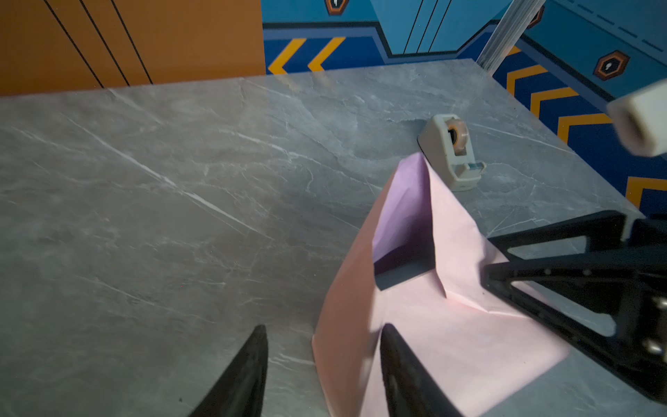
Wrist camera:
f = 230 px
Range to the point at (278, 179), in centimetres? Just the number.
33.5
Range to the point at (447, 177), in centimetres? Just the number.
36.3
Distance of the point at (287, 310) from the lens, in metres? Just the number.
0.250
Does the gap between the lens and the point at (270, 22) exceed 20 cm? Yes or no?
yes
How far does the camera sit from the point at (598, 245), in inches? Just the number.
6.3
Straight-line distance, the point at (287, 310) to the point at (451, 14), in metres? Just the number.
0.649
